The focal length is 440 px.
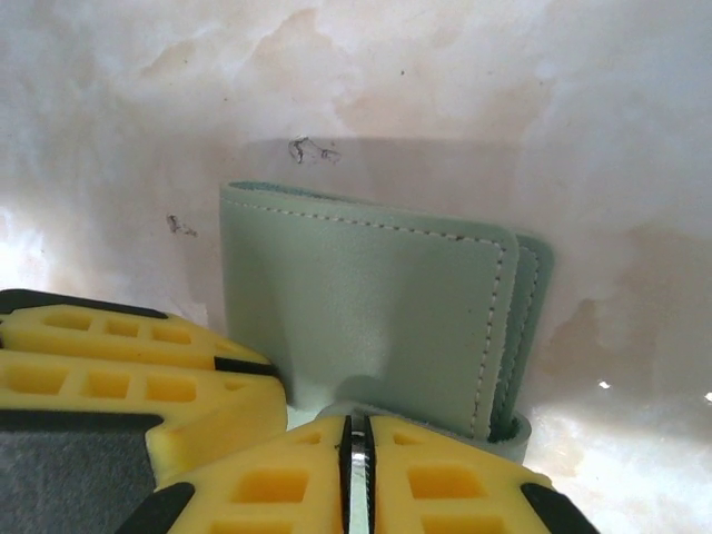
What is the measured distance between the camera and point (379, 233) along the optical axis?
0.087 meters

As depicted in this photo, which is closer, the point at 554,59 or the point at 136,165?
the point at 554,59

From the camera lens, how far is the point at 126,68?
126 mm

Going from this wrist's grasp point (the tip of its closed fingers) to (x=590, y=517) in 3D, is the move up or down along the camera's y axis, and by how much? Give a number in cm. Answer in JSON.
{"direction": "down", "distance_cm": 2.4}

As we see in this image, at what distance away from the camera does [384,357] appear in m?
0.095

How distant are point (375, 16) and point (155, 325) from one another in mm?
93

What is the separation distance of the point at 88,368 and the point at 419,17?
9.7cm

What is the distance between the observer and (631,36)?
0.247 ft

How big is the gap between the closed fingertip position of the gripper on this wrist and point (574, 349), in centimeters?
5.0

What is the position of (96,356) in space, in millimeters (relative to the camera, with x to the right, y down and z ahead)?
(-59, 19, 99)

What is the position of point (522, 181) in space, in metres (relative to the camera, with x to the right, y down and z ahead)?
(0.034, -0.018, 0.090)

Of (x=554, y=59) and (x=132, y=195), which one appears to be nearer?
(x=554, y=59)

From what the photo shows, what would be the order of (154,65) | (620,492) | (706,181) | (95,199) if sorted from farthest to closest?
1. (95,199)
2. (154,65)
3. (620,492)
4. (706,181)

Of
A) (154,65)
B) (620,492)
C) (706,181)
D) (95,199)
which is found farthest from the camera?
(95,199)

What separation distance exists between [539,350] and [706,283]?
1.33 inches

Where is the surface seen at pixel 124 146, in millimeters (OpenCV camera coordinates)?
(-73, -39, 136)

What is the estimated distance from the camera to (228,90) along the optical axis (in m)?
0.114

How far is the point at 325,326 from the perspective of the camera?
0.100m

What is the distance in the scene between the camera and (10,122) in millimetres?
157

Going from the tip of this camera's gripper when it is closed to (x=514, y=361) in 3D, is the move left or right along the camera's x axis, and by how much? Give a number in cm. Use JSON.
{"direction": "right", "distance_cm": 3.4}

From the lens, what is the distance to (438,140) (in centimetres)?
9.4

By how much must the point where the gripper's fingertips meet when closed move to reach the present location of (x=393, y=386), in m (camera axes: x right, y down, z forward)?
(0.007, -0.010, 0.002)

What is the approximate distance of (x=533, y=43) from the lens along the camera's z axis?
82 mm

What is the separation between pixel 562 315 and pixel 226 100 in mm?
98

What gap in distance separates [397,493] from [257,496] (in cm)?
2.5

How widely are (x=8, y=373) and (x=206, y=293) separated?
64 millimetres

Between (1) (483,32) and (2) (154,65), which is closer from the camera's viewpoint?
(1) (483,32)
